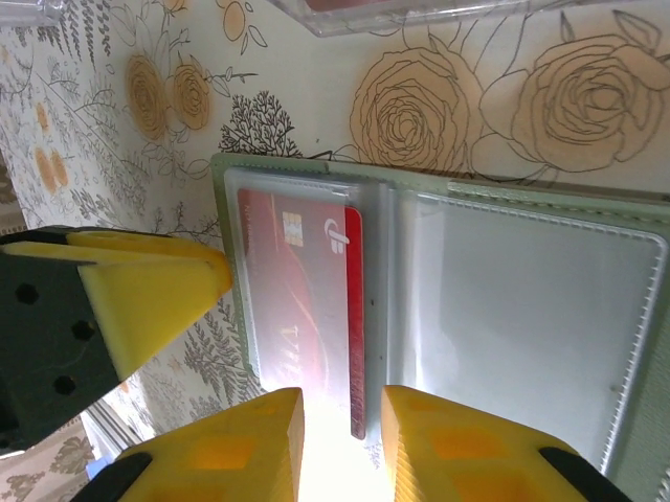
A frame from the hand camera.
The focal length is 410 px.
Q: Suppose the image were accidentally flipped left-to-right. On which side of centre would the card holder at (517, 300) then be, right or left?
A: Left
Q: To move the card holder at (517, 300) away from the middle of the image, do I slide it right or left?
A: Right
